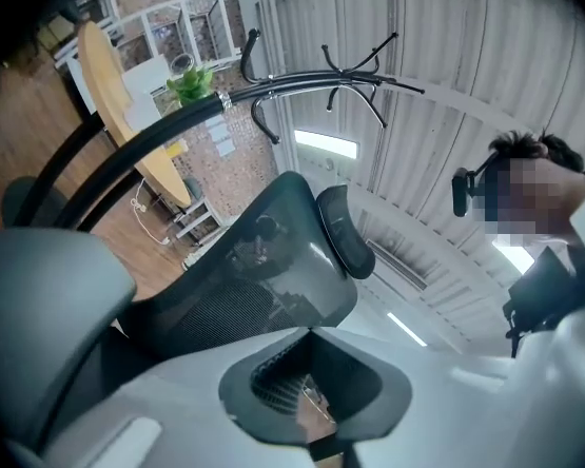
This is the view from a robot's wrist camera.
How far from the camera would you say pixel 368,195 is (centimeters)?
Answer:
238.4 centimeters
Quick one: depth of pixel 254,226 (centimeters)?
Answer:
32.7 centimeters
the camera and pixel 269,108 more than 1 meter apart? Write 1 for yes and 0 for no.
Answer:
1
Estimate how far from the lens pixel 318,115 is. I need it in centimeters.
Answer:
217.4 centimeters
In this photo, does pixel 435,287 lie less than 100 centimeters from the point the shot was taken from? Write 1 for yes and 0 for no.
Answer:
0
